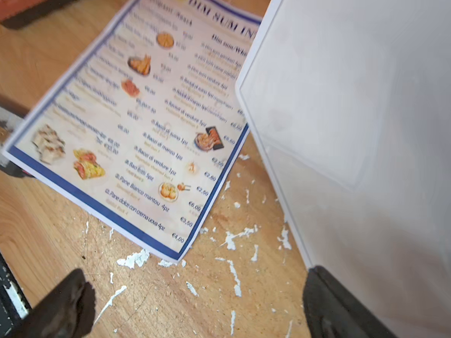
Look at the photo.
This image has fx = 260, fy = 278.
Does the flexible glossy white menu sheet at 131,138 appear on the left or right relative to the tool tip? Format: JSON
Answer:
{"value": "left"}
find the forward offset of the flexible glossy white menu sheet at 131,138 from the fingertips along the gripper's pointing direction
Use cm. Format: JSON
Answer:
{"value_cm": 22.0}
